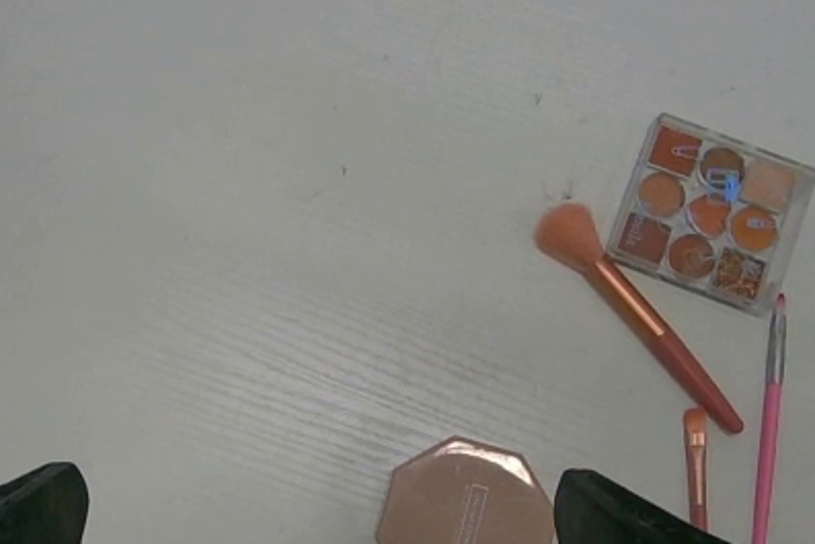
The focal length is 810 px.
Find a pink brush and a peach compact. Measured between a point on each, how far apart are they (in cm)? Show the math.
Pink brush: pixel (779, 317), depth ≈ 32.8 cm
Peach compact: pixel (715, 206), depth ≈ 33.1 cm
Offset across the image ≈ 5.3 cm
Depth offset = 33.1 - 32.8 = 0.3 cm
Total distance = √(offset across the image² + depth offset²) = √(5.3² + 0.3²) = 5.3 cm
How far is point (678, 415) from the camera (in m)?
0.324
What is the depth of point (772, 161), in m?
0.333
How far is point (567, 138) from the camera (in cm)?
34.0
